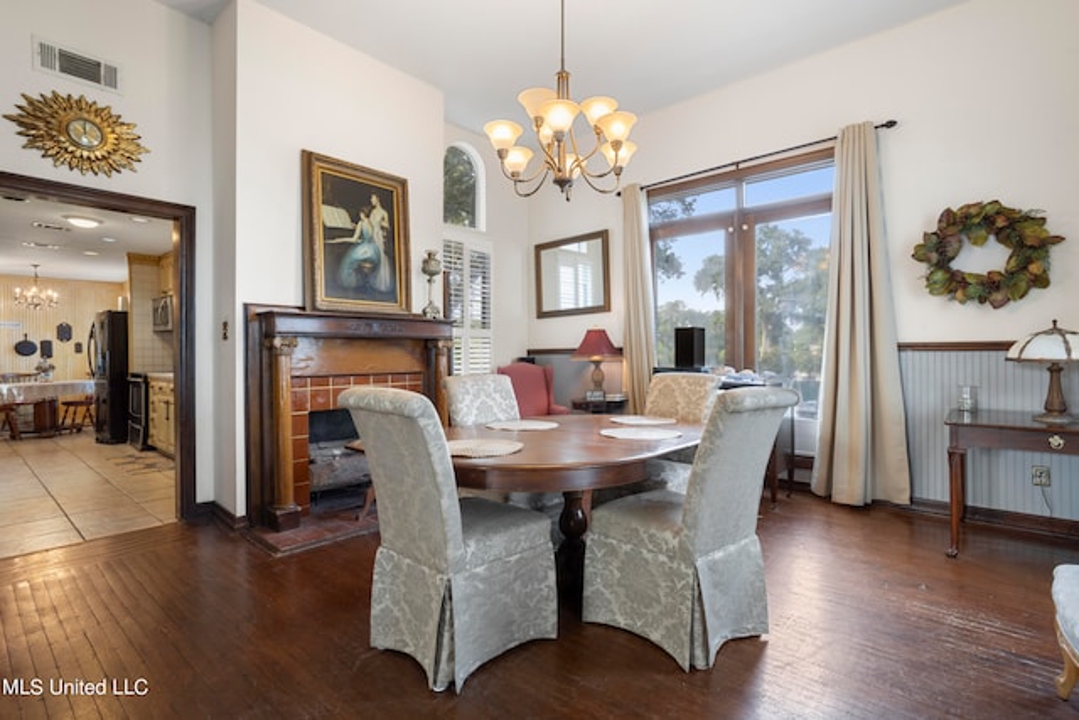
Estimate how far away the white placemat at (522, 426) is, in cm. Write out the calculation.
Edge pixels: (486, 425), (558, 424)
Real span ≈ 37.0 cm
Apparent span = √((558 − 486)² + (425 − 424)²) = 72 px
Focal length ≈ 540 px
Distance from the camera = focal length × real span ÷ apparent span = 540 × 37.0 ÷ 72 = 277.5 cm
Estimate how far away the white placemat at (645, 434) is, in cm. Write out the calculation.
Edge pixels: (600, 433), (681, 433)
Real span ≈ 35.9 cm
Apparent span = 681 − 600 = 81 px
Distance from the camera = focal length × real span ÷ apparent span = 540 × 35.9 ÷ 81 = 239.3 cm
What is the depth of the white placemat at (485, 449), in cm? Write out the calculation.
Edge pixels: (448, 447), (523, 447)
Real span ≈ 28.2 cm
Apparent span = 523 − 448 = 75 px
Distance from the camera = focal length × real span ÷ apparent span = 540 × 28.2 ÷ 75 = 203.0 cm
